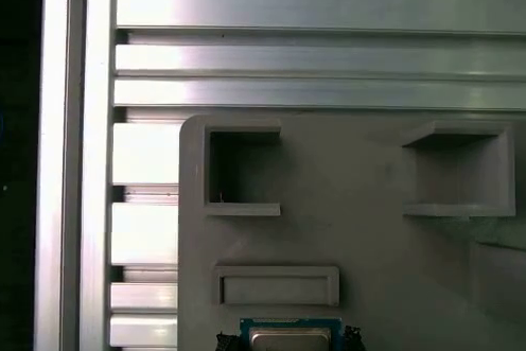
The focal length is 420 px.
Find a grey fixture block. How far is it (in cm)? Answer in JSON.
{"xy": [458, 160], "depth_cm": 20.0}
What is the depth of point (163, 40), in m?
0.217
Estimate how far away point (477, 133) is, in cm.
16.9
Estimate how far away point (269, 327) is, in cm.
14.8
